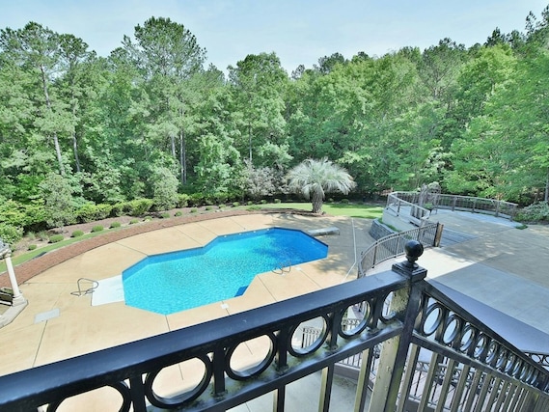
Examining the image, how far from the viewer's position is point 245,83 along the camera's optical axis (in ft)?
70.7

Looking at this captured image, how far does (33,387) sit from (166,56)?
23.1 metres

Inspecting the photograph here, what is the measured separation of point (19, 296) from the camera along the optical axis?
7737 millimetres

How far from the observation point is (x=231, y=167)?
22.1 meters

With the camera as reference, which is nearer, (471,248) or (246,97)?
(471,248)

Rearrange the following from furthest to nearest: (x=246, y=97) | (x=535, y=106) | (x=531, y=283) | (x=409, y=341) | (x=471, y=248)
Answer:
(x=246, y=97) → (x=535, y=106) → (x=471, y=248) → (x=531, y=283) → (x=409, y=341)

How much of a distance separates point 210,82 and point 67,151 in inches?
543

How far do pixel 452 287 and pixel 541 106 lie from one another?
10.6 meters

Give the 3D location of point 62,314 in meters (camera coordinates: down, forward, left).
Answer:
(3.07, 7.42, 6.05)

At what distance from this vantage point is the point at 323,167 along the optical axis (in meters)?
18.2

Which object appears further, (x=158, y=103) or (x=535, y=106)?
(x=158, y=103)

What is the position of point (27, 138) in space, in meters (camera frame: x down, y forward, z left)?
(-4.33, 16.57, 15.81)

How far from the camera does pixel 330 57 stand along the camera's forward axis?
147ft

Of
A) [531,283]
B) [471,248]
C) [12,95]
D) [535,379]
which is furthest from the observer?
[12,95]

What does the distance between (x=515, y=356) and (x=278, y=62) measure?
24.1 meters

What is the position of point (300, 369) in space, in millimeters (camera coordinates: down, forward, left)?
(679, 1131, -107)

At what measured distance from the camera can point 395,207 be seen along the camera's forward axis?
47.2ft

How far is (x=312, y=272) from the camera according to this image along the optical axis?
10.2 m

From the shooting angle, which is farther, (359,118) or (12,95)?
(359,118)

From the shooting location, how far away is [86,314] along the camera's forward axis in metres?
7.45

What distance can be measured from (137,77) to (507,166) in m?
23.7

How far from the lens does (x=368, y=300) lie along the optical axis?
4.24 ft

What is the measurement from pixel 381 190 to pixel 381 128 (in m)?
5.56
